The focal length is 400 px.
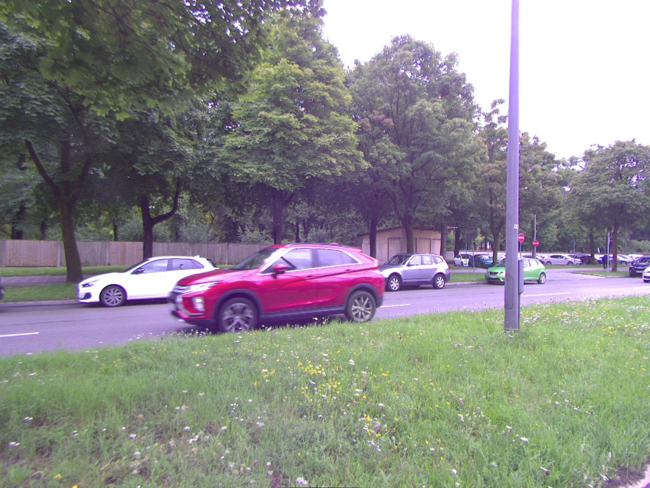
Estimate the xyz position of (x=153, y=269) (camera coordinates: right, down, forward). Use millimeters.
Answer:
(-5321, 745, 12391)

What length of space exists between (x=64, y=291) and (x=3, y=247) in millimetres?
19156

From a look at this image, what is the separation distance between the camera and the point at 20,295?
485 inches

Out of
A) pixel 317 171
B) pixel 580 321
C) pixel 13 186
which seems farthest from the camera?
pixel 13 186

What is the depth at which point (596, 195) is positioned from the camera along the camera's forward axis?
3314cm

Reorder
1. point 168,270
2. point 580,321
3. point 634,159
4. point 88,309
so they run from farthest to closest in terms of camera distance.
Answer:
point 634,159, point 168,270, point 88,309, point 580,321

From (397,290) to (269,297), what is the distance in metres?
3.06

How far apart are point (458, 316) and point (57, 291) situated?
41.1 ft

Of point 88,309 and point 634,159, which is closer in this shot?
point 88,309

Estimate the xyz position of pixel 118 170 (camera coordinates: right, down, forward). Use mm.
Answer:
(-9064, -3095, 17586)

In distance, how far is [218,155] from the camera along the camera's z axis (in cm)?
1650

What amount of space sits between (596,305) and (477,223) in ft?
145

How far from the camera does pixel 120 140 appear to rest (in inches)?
498

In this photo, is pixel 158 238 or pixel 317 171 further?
pixel 158 238

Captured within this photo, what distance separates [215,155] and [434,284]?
11209mm

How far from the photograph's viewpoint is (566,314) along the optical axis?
7.71 metres

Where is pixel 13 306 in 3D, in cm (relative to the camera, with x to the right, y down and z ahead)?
(-862, 167, 1102)

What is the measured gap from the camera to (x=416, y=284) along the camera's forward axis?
19475mm

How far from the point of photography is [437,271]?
19.0 metres

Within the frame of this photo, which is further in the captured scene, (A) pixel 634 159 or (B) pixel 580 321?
(A) pixel 634 159

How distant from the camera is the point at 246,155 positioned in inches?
641

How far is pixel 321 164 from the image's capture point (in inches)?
622

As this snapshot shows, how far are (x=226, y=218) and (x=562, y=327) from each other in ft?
173
